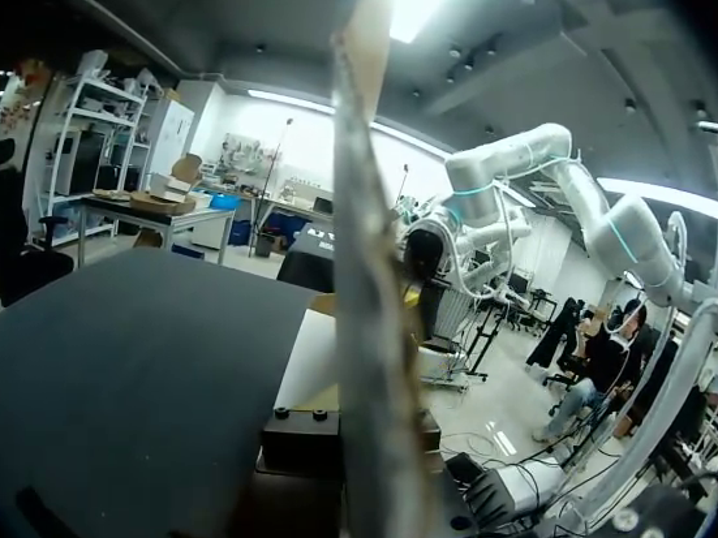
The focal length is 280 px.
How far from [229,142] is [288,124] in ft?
4.709

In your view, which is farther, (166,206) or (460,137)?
(460,137)

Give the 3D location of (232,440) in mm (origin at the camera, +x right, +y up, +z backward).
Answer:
(-125, -169, -211)

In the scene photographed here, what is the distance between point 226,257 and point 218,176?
1.871m

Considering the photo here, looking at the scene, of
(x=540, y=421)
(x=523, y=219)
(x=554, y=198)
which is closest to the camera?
(x=523, y=219)

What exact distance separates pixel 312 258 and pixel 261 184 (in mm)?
3801

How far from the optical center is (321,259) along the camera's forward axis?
44.21 inches

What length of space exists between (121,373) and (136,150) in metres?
3.724

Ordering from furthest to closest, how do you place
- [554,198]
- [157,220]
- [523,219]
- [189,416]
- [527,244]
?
[527,244]
[554,198]
[523,219]
[157,220]
[189,416]

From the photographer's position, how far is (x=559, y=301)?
4689mm

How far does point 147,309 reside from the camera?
35.5cm

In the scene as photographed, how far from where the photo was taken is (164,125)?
2500mm

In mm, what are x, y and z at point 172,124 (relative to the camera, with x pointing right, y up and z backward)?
(-2452, 2007, -2665)

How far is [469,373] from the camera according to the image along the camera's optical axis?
2.005m

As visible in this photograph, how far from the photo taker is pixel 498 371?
2.360 metres

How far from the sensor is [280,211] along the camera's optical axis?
13.341 ft

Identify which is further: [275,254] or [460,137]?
[460,137]

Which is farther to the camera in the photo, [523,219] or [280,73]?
[280,73]

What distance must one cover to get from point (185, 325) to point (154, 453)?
0.245 metres

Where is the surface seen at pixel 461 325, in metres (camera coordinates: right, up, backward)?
(0.808, -0.428, -2.008)

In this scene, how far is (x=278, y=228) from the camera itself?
4.023m

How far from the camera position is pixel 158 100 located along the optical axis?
2.302 m

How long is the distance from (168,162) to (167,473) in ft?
13.717
